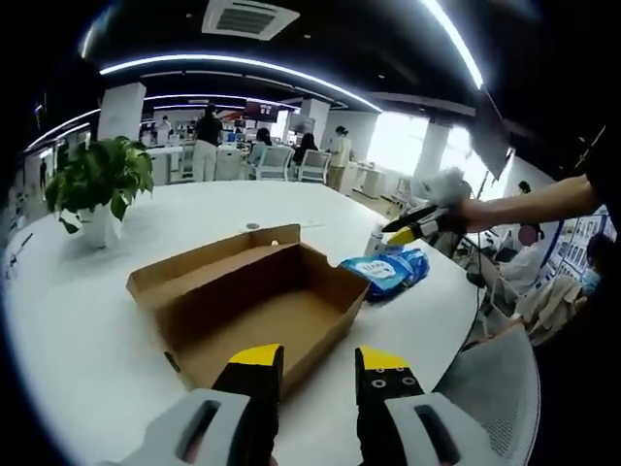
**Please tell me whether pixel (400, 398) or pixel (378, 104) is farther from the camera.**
pixel (378, 104)

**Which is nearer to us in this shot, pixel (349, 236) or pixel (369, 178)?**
That would be pixel (349, 236).

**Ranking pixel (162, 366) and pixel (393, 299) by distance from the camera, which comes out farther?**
Looks like pixel (393, 299).

